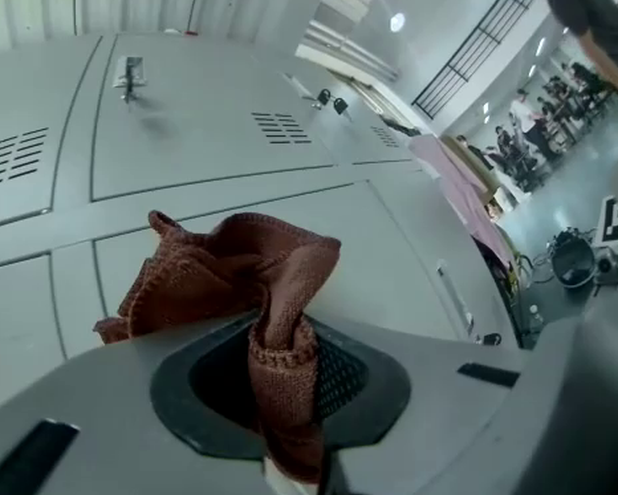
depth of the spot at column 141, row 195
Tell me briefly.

Close to 0.109 meters.

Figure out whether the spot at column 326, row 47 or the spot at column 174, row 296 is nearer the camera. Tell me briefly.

The closer one is the spot at column 174, row 296.

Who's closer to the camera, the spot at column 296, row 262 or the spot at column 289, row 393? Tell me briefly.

The spot at column 289, row 393.

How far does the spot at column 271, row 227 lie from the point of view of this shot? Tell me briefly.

It's 0.102 meters away.

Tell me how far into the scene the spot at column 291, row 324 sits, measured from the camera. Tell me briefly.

Close to 0.084 meters.

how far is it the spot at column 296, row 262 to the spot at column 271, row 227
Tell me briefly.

Approximately 0.022 meters.

